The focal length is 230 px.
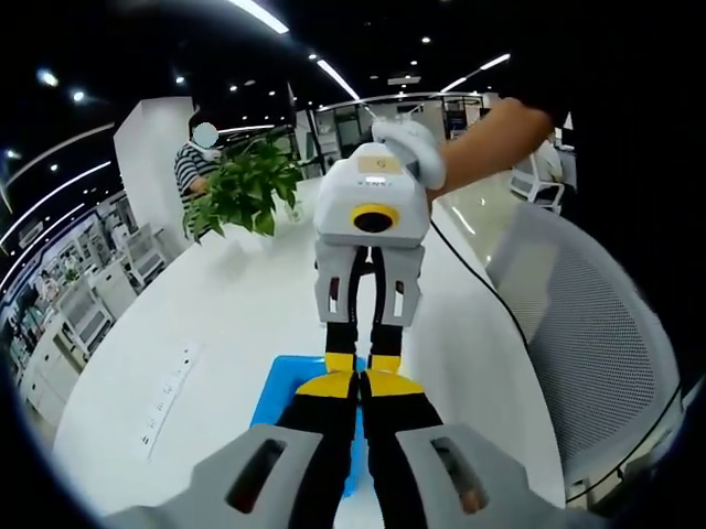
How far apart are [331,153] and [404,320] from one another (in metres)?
6.50

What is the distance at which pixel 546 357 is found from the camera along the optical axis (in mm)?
245

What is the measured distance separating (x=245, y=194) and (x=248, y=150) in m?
0.18

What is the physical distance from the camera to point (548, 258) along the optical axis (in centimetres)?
29.9

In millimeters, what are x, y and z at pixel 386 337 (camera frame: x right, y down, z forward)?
(20, 51, 158)

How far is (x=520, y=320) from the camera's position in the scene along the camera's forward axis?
0.35m

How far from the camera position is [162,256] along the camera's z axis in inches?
79.67

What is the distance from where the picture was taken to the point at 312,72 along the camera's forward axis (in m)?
3.35

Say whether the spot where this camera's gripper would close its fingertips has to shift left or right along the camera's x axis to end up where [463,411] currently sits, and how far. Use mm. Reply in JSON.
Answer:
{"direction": "right", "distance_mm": 121}

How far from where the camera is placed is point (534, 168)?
1443 millimetres

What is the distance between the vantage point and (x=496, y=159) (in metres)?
0.21

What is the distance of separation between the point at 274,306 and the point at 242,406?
227 millimetres

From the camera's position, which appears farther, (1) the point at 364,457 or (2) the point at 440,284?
(2) the point at 440,284

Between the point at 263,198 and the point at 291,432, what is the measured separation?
1.859 ft

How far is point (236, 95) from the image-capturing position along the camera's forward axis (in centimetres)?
313.8

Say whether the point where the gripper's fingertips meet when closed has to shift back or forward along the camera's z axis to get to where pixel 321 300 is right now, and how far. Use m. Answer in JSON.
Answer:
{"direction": "forward", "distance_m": 0.052}

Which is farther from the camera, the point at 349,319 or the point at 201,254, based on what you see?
the point at 201,254

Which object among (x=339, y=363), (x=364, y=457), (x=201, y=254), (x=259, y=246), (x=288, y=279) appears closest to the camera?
(x=339, y=363)

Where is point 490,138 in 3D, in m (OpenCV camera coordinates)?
(0.148, -0.143, 0.202)

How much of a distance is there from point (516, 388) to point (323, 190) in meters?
0.31

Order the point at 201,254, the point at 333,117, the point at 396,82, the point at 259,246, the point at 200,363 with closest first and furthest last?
1. the point at 200,363
2. the point at 259,246
3. the point at 201,254
4. the point at 396,82
5. the point at 333,117

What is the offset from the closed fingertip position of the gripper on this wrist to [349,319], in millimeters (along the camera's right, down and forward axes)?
(-10, -21, 48)

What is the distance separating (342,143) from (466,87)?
3.78m

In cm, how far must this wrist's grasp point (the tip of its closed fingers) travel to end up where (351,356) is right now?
4.0

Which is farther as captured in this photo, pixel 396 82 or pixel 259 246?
pixel 396 82

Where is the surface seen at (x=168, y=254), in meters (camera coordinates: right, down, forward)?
(-2.298, -0.143, 2.129)

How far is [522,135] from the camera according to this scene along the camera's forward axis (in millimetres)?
192
